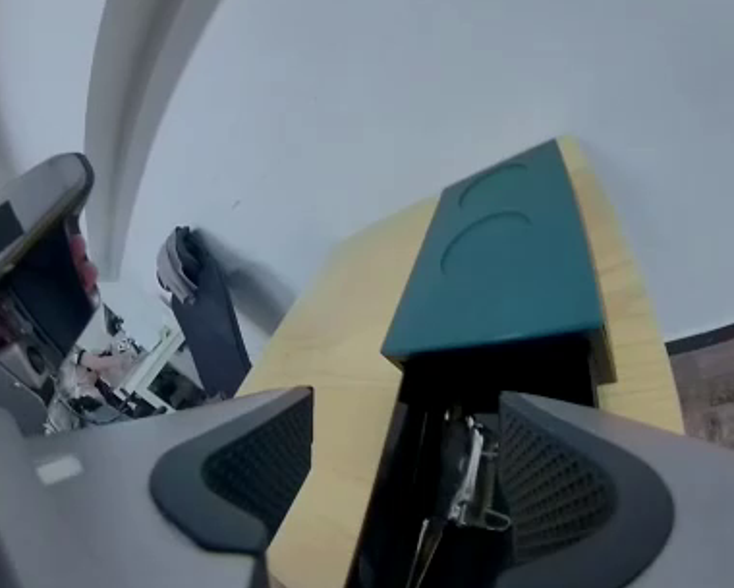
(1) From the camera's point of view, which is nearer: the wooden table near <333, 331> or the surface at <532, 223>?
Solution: the surface at <532, 223>
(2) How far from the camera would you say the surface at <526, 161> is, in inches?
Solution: 10.1 in
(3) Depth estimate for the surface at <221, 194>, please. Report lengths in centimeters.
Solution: 83.4 cm
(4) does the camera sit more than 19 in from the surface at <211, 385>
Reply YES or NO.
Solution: YES
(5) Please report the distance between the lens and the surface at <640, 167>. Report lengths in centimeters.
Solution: 34.6 cm
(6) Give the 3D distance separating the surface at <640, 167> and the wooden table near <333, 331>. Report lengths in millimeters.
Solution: 602 mm
